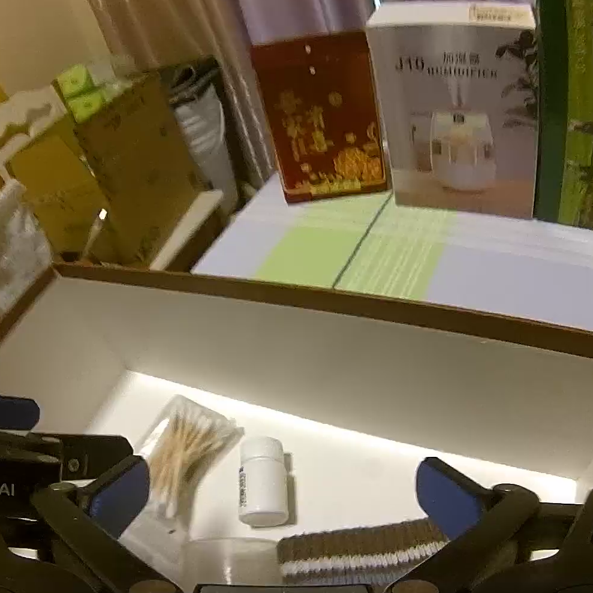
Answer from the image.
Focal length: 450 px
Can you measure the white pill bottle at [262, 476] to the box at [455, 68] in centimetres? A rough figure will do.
32
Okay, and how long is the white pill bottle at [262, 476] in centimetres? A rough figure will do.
5
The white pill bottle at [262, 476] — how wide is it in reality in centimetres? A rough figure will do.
3
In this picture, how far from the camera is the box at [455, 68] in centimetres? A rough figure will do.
27
